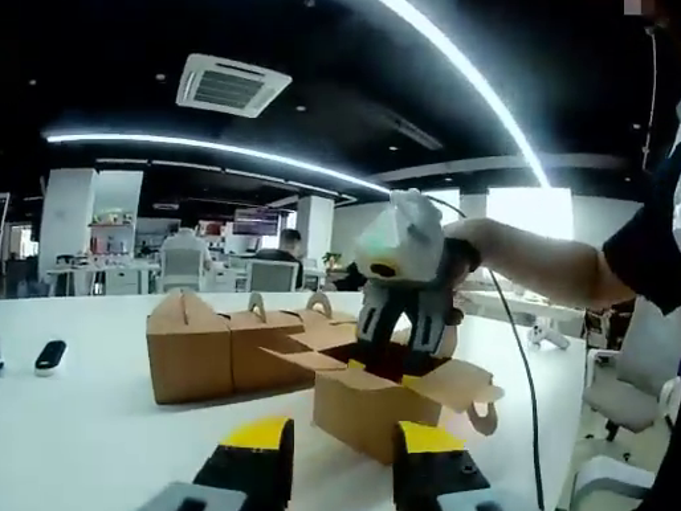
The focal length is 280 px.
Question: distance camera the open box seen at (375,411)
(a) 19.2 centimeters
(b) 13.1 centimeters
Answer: (a)

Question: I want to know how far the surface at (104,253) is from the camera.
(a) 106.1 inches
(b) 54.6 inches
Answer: (a)

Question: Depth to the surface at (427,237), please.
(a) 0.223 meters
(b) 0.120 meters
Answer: (a)

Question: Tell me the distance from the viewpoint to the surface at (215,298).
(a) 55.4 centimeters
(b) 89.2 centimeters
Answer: (b)

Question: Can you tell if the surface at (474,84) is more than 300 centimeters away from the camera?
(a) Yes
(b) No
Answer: (b)

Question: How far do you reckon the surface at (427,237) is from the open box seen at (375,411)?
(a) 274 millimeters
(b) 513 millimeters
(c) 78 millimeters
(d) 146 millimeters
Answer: (d)

